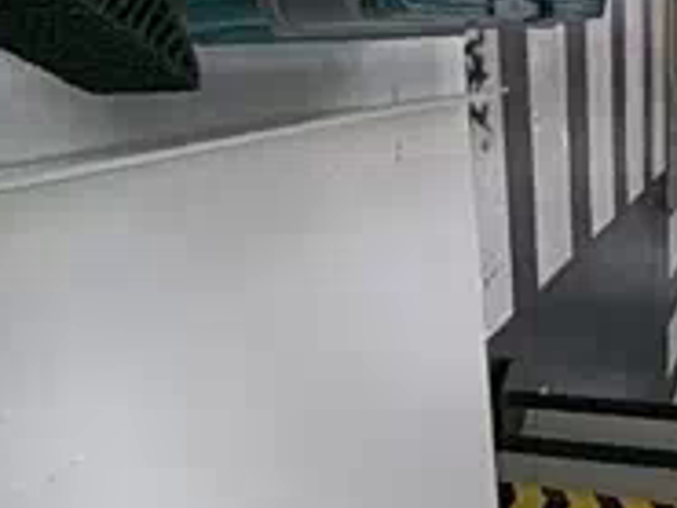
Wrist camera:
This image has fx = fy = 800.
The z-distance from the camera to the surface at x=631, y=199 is 197.4 inches.
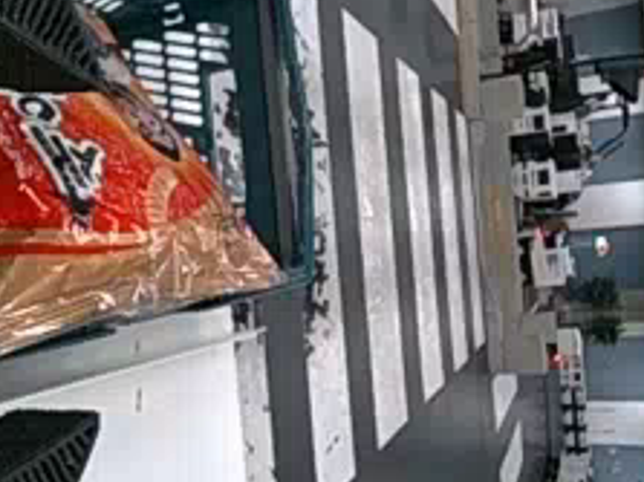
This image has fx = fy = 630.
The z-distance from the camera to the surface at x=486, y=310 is 251.9 inches.
